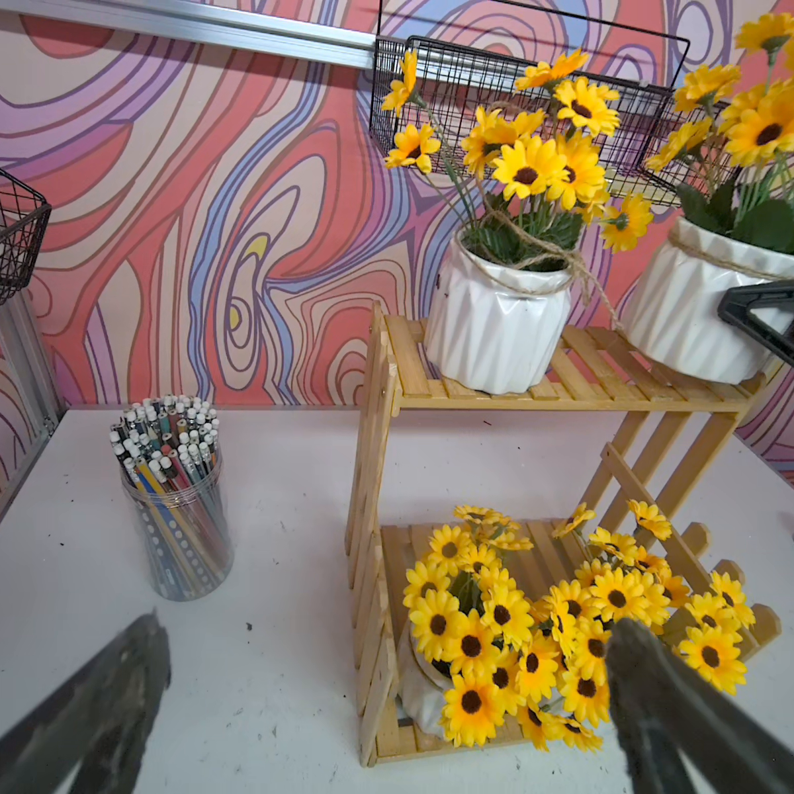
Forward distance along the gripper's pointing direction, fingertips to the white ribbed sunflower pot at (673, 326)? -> 22cm
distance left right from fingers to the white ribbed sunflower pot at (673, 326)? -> 20cm right
